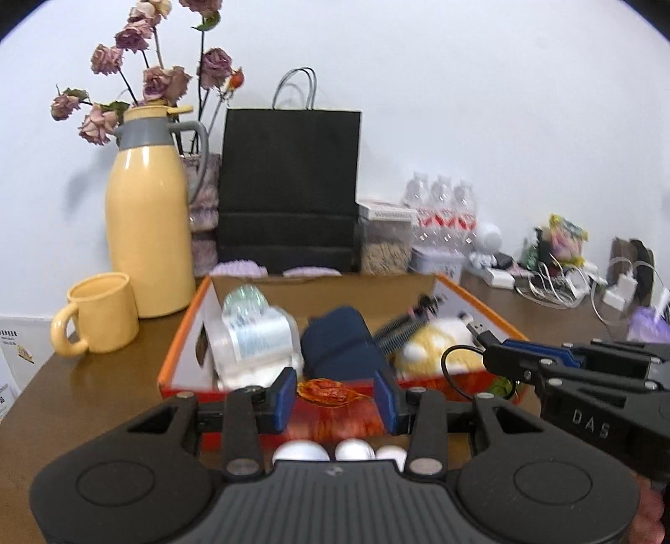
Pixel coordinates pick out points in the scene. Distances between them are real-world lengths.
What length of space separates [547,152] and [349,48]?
1.998 feet

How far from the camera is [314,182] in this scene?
0.524 metres

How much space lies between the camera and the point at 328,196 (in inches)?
21.07

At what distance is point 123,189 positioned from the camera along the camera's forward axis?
1.070 feet

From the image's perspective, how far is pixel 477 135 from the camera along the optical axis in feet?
2.056

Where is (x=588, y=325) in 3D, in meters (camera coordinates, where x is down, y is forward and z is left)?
(0.048, 0.473, -0.511)

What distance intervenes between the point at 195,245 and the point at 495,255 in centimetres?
70.9

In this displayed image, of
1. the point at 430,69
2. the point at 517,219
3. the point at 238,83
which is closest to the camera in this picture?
the point at 238,83

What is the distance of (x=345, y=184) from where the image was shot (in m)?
0.527

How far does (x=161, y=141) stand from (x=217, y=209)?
193 millimetres

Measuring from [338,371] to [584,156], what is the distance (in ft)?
3.430

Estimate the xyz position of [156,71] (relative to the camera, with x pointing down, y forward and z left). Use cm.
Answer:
(-34.9, 31.4, 27.1)

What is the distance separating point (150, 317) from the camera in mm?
399

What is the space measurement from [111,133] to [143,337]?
32.9 centimetres

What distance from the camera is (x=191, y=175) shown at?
470 millimetres

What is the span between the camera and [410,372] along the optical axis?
0.279 metres

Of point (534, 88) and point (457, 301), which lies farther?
point (534, 88)

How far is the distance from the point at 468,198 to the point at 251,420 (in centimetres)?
71.9

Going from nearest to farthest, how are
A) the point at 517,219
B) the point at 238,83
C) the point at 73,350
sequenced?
the point at 73,350 → the point at 238,83 → the point at 517,219

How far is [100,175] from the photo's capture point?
524 mm

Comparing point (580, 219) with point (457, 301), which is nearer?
point (457, 301)

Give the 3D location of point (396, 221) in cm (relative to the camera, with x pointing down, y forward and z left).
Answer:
(-14.5, 54.5, -11.0)

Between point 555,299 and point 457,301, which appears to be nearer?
point 457,301
